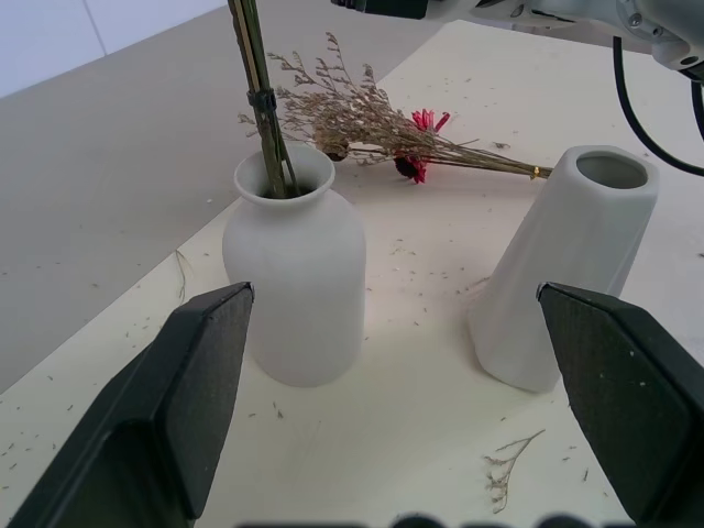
**Question:** Looking at this photo, would you say the spot at (575, 185) is nearer to the camera than the spot at (640, 359)?
**Answer:** No

**Question:** Between the spot at (308, 403) and the spot at (282, 157), which is further from where the shot was taken? Use a full sentence.
**Answer:** Of the spot at (282, 157) and the spot at (308, 403), the one sitting further away is the spot at (308, 403).

**Question:** Depth of the spot at (254, 364) from the viewer? No need to be exact. Use a full sentence.
**Answer:** The range from the camera to the spot at (254, 364) is 0.28 m.

**Question:** What's the as-the-crow-flies distance from the spot at (282, 157) to the spot at (575, 185)? No need to be exact. Use a full sentence.
**Answer:** Measured in 3D, the distance from the spot at (282, 157) to the spot at (575, 185) is 0.13 m.

